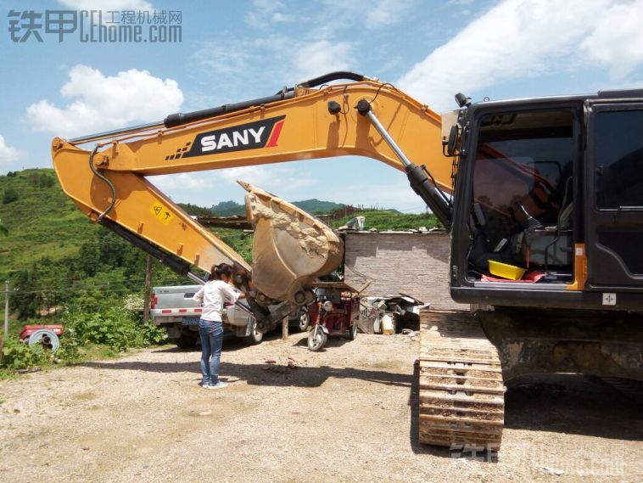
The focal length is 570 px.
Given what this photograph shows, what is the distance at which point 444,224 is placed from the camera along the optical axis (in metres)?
6.39

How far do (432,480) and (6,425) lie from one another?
4149 mm

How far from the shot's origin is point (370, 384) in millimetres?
7414

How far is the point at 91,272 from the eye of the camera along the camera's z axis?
28.9m

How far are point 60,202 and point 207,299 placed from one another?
2236 inches

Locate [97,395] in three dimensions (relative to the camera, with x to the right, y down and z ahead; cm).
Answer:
(-268, 184, 681)

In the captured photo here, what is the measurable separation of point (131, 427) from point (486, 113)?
4537 mm

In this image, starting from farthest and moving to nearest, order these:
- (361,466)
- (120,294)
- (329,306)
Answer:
(120,294) > (329,306) > (361,466)

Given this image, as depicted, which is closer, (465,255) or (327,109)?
(465,255)

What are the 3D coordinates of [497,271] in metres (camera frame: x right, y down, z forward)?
(1.67, 0.28, 5.37)

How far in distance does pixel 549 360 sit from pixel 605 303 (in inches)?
38.8

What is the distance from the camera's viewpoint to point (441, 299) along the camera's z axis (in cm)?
1667

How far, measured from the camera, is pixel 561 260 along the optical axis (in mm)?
5215

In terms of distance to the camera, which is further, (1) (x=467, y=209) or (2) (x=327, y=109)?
(2) (x=327, y=109)

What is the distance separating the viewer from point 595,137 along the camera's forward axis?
498 cm

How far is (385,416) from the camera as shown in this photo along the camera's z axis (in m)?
5.84

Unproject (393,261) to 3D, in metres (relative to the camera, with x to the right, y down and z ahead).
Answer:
(2.14, 0.61, 16.97)

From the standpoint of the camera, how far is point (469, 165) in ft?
17.7

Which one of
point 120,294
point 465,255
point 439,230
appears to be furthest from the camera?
point 120,294

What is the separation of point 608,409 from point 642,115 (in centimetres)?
328

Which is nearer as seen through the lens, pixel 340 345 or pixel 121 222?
pixel 121 222

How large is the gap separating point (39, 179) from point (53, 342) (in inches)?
2475

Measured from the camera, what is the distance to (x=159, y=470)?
435cm
